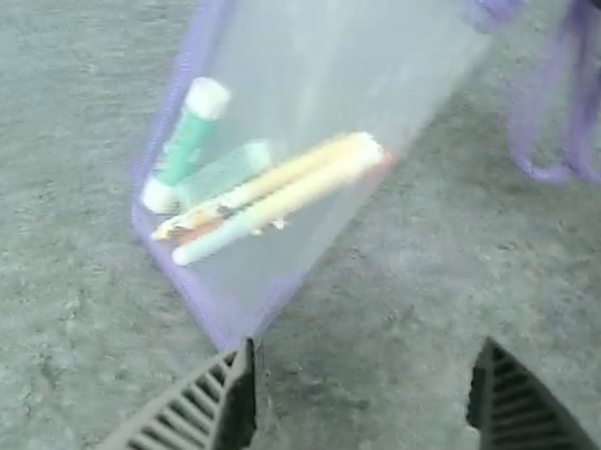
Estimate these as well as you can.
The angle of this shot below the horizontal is 54°.
